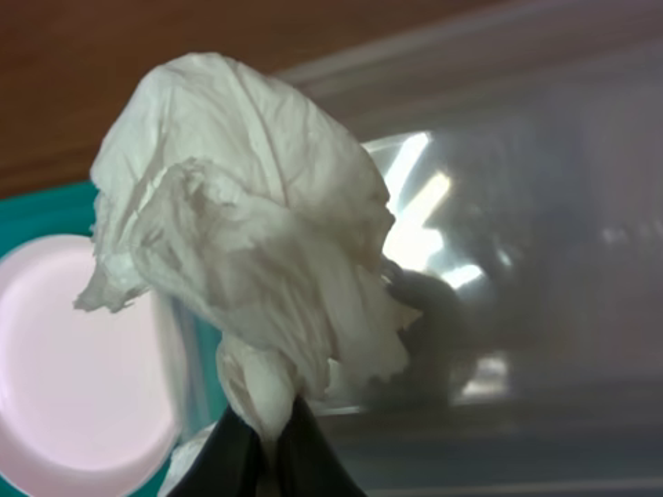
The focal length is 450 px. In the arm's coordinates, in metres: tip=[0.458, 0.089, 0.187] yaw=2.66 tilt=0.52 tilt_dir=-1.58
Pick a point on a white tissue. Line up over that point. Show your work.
White tissue: at (245, 220)
Going straight down, the gripper lands at: (344, 313)
Gap right in the image ≈ -0.009 m
Gap up in the image ≈ 0.041 m
Image right, in the arm's axes = (cos(yaw), sin(yaw)) = (cos(2.66), sin(2.66)) = (-0.886, 0.463)
Image up, in the arm's axes = (-sin(yaw), cos(yaw)) = (-0.463, -0.886)
Move = gap right × image right + gap up × image up = -0.009 × (-0.886, 0.463) + 0.041 × (-0.463, -0.886) = (-0.011, -0.040) m
Target = tip + move = (0.458, 0.089) + (-0.011, -0.040) = (0.447, 0.049) m
Distance to move = √((-0.011)² + (-0.040)²) = 0.041 m
Lined up before moving (within 0.02 m)? 0.041 ≥ 0.02, so no
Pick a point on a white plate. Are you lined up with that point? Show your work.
White plate: at (64, 385)
Going straight down, the gripper lands at: (344, 313)
Gap right in the image ≈ -0.203 m
Gap up in the image ≈ -0.061 m
Image right, in the arm's axes = (cos(yaw), sin(yaw)) = (cos(2.66), sin(2.66)) = (-0.886, 0.463)
Image up, in the arm's axes = (-sin(yaw), cos(yaw)) = (-0.463, -0.886)
Move = gap right × image right + gap up × image up = -0.203 × (-0.886, 0.463) + (-0.061) × (-0.463, -0.886) = (0.208, -0.040) m
Target = tip + move = (0.458, 0.089) + (0.208, -0.040) = (0.666, 0.049) m
Distance to move = √(0.208² + (-0.040)²) = 0.212 m
Lined up (within 0.02 m)? 0.212 ≥ 0.02, so no
